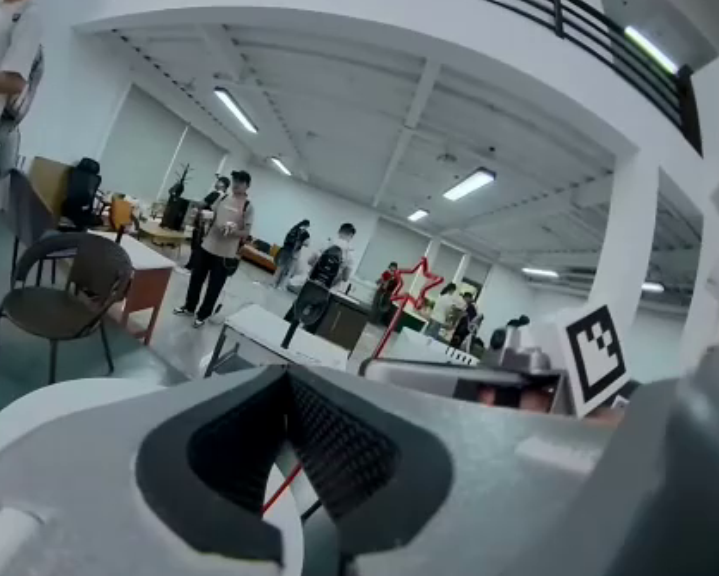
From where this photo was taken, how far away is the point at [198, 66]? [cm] 212 cm.
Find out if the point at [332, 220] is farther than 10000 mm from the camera No.
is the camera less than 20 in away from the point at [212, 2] No.
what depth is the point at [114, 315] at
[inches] 54 in.
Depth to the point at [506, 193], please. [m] 3.37 m.
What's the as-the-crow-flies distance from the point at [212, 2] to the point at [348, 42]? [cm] 111 cm.
